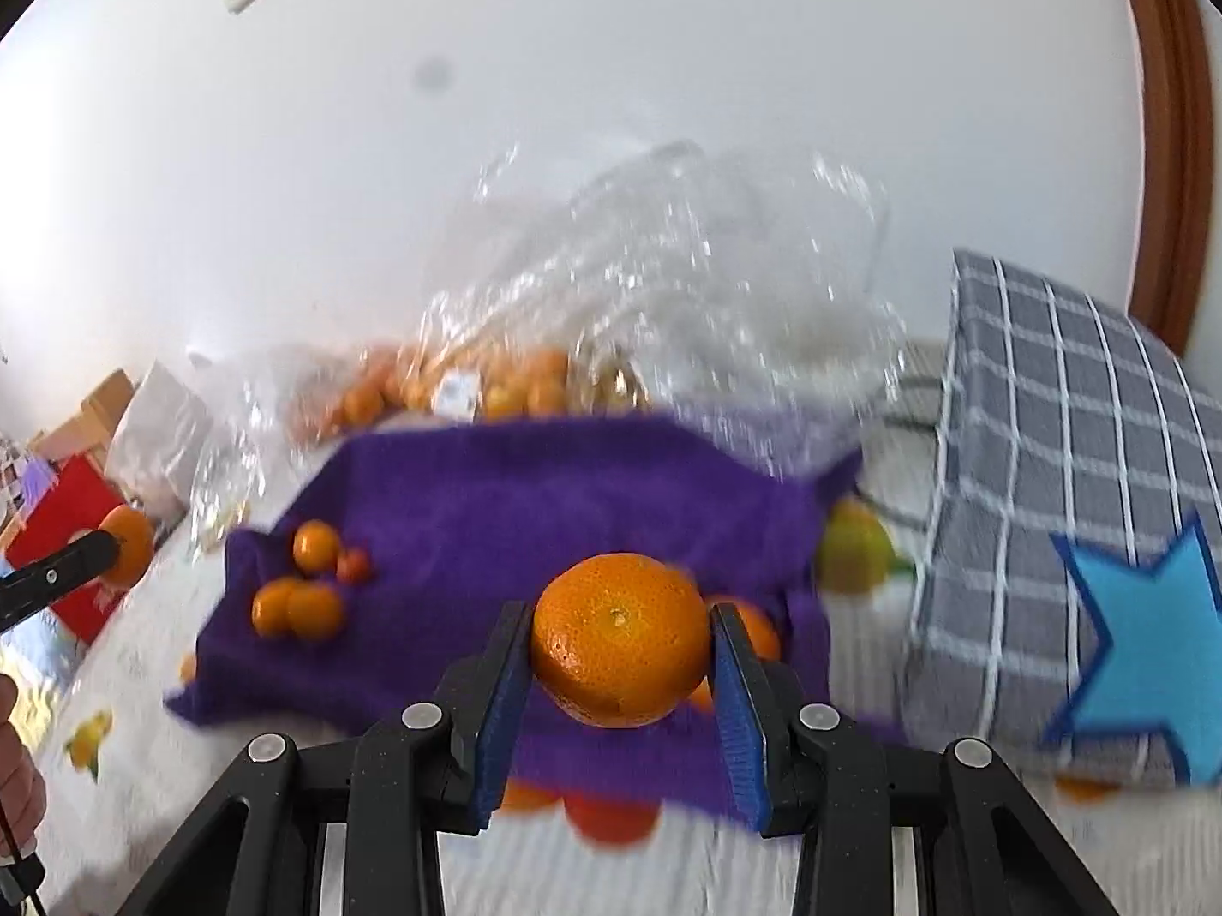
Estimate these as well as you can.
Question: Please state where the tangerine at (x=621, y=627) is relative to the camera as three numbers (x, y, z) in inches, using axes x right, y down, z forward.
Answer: (0.0, 1.1, 4.1)

